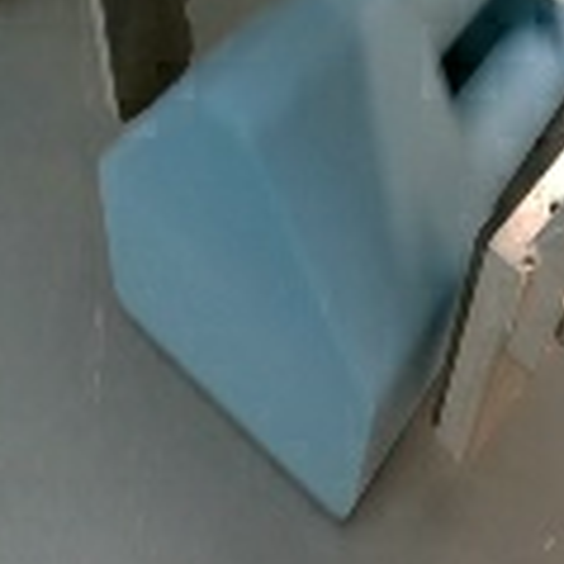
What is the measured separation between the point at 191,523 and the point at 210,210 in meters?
0.05

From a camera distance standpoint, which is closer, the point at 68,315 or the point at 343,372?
the point at 343,372

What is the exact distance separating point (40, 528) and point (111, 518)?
14 mm

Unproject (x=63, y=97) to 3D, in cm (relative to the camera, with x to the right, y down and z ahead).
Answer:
(-5.8, -3.6, 19.7)

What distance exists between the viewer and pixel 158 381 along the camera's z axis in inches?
6.24

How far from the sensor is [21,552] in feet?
0.46

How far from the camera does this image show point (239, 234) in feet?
0.39

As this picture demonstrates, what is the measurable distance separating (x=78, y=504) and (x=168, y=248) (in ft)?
0.14

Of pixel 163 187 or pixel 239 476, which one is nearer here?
pixel 163 187

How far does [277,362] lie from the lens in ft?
0.42

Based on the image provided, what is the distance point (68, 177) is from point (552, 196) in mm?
119

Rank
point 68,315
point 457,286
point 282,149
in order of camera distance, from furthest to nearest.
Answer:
1. point 68,315
2. point 457,286
3. point 282,149

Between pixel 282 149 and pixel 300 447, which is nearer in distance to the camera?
pixel 282 149

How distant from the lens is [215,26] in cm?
21.0

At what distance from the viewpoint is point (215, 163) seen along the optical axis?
0.11 metres

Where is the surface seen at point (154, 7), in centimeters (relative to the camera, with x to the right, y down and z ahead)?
(-2.6, -4.1, 15.0)

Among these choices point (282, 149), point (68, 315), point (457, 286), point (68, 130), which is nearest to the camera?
point (282, 149)

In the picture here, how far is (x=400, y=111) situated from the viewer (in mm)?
125

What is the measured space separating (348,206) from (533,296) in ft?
0.10

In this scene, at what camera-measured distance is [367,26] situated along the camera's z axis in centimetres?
12.2

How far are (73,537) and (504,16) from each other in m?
0.13

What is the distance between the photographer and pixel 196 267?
13.3cm

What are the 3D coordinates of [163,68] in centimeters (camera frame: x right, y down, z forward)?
(-2.5, -3.3, 15.6)
